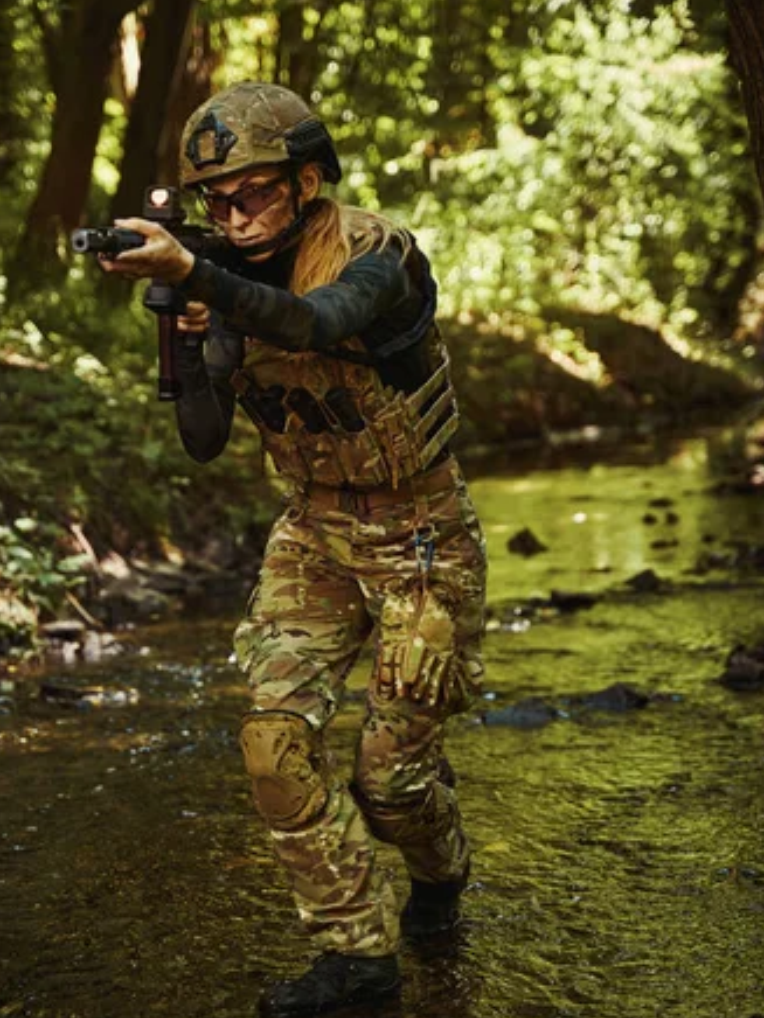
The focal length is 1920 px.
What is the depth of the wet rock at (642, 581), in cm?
1090.6
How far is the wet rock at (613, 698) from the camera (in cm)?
791.4
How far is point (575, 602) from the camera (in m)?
10.445
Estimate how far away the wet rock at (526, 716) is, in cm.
780.1
